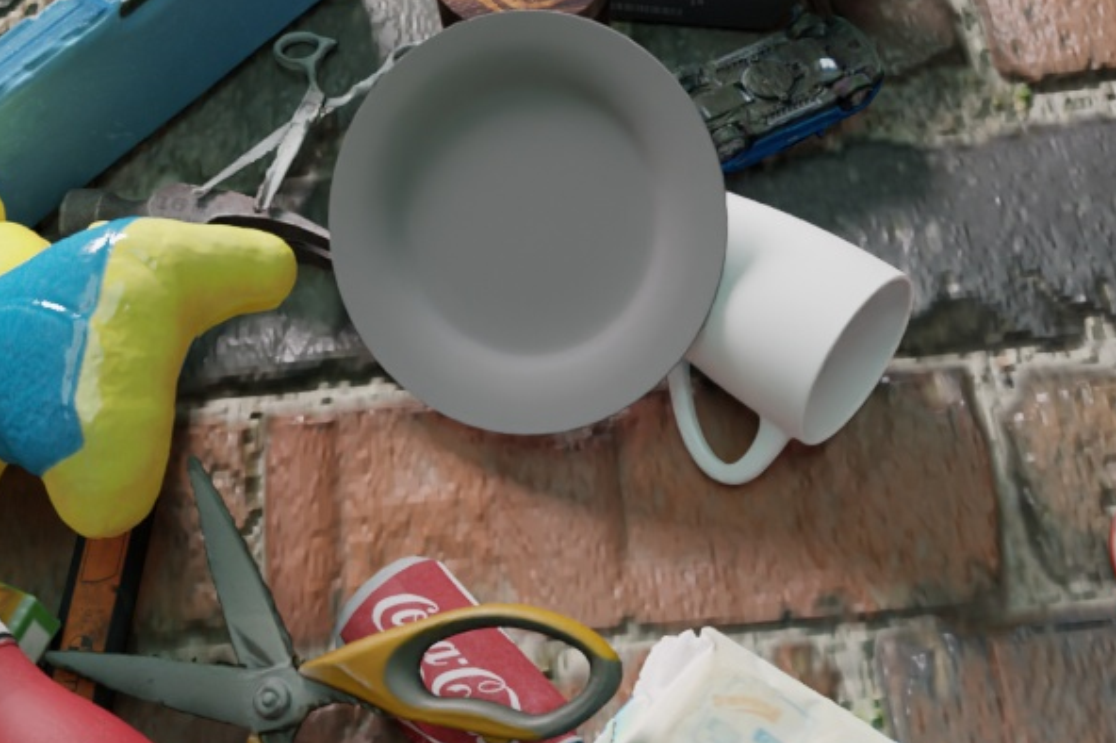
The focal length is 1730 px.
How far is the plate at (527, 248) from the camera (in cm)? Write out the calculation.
Edge pixels: (527, 11), (527, 435)
Real size across the view ≈ 18.0 cm
Size in pixels = 435 − 11 = 424 px
Distance = focal length × real size / size in pixels = 1730 × 18.0 / 424 = 73.4 cm
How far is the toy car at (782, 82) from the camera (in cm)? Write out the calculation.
Edge pixels: (708, 128), (874, 44)
Real size across the view ≈ 8.7 cm
Size in pixels = √((874 − 708)² + (128 − 44)²) = 186 px
Distance = focal length × real size / size in pixels = 1730 × 8.7 / 186 = 80.9 cm
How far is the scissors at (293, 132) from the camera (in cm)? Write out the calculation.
Edge pixels: (198, 195), (416, 43)
Real size across the view ≈ 12.7 cm
Size in pixels = √((416 − 198)² + (195 − 43)²) = 266 px
Distance = focal length × real size / size in pixels = 1730 × 12.7 / 266 = 82.6 cm
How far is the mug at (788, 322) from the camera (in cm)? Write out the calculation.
Edge pixels: (810, 223), (725, 485)
Real size across the view ≈ 11.7 cm
Size in pixels = √((810 − 725)² + (485 − 223)²) = 275 px
Distance = focal length × real size / size in pixels = 1730 × 11.7 / 275 = 73.6 cm
